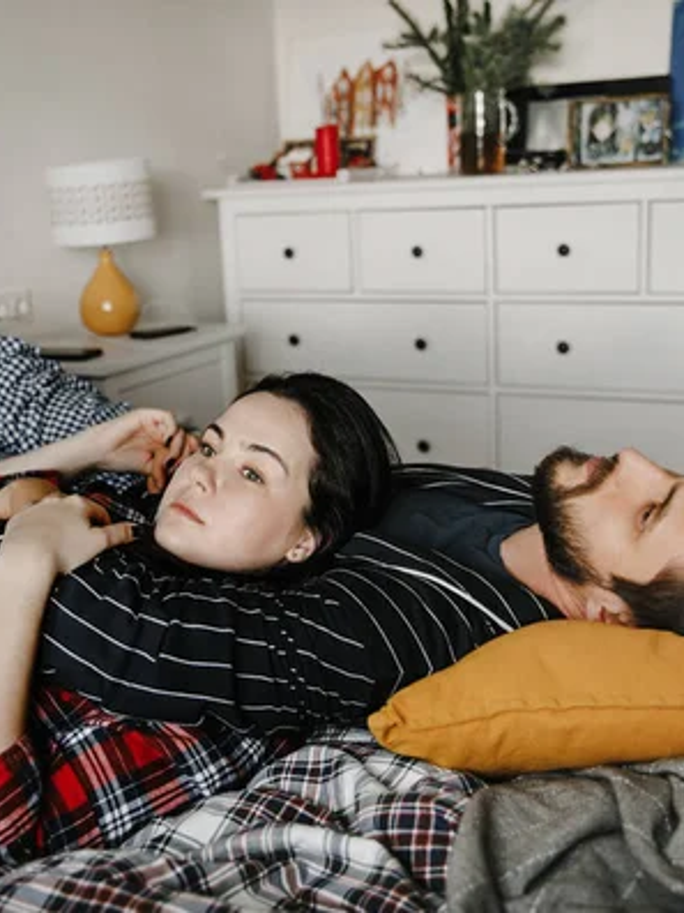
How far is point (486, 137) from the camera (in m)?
3.086
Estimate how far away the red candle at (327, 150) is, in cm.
332.2
